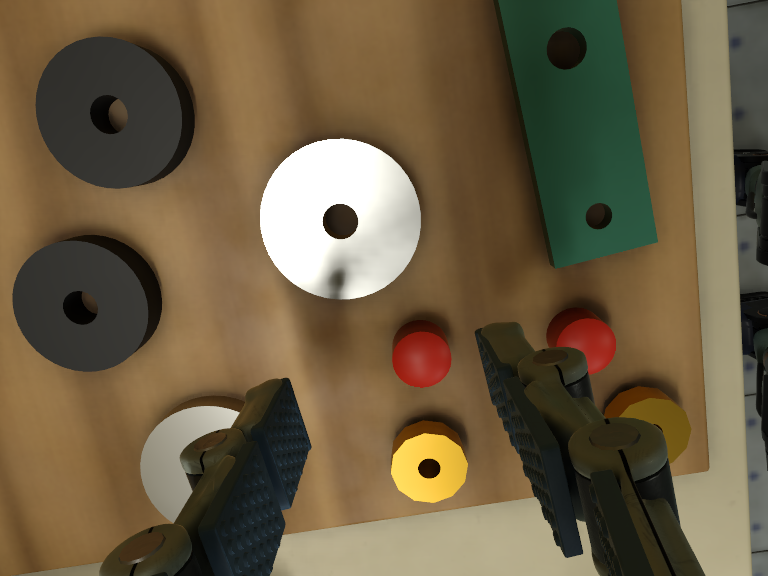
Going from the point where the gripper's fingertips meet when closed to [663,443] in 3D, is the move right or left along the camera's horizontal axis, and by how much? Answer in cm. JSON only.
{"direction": "right", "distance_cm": 4.4}

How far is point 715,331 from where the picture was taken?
24.8 centimetres

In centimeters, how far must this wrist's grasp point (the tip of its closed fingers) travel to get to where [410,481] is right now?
8.3

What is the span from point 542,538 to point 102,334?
20.3 cm

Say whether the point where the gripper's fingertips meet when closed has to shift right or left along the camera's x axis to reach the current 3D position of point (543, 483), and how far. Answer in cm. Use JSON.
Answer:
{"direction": "right", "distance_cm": 2.8}

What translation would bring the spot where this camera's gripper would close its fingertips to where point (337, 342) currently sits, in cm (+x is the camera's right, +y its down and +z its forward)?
(-2.0, -1.4, 7.6)

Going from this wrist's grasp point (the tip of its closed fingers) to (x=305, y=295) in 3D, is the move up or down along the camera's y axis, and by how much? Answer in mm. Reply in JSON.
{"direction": "up", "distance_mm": 33}

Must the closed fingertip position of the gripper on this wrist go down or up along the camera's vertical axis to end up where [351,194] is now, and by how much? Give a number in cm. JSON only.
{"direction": "up", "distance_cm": 6.9}

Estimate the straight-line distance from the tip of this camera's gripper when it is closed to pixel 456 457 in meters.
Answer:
0.080

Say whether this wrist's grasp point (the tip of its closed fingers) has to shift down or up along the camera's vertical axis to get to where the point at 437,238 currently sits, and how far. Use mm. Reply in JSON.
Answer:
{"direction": "up", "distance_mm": 54}

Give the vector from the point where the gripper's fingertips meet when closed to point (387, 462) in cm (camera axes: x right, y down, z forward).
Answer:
(0.0, 3.7, 8.8)

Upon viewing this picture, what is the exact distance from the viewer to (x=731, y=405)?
255mm

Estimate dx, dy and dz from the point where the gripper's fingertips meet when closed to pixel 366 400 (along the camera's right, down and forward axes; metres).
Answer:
(-0.009, 0.010, 0.082)

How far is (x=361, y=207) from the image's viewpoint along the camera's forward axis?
0.220 metres

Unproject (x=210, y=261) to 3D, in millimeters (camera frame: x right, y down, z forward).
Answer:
(-67, -10, 235)

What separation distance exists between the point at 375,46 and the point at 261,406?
13.1 centimetres

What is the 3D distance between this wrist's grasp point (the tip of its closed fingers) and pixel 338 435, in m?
0.091

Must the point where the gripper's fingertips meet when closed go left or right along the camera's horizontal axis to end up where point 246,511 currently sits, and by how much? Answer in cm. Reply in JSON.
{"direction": "left", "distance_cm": 3.1}

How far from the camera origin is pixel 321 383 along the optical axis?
0.809 feet

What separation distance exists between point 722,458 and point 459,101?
186 mm
